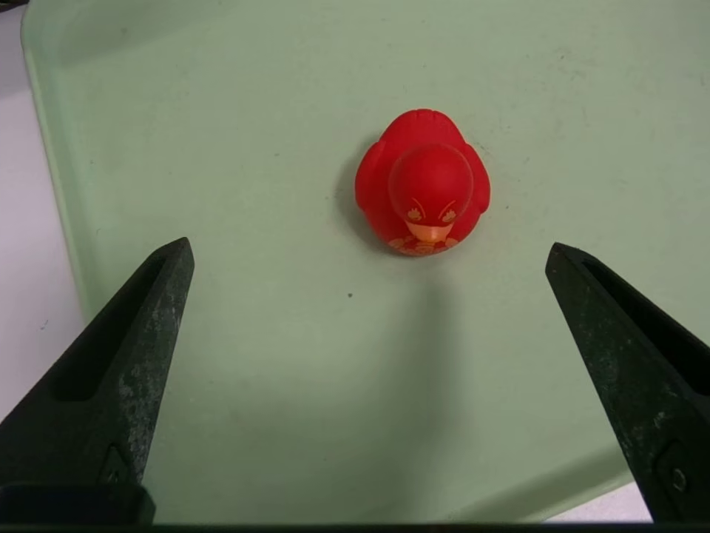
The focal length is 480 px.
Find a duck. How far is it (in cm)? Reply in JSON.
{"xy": [422, 192], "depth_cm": 14.0}
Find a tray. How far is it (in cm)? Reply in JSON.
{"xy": [598, 111], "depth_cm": 19.3}
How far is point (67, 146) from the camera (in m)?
0.20
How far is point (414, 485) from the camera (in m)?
0.15
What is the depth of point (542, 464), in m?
0.15
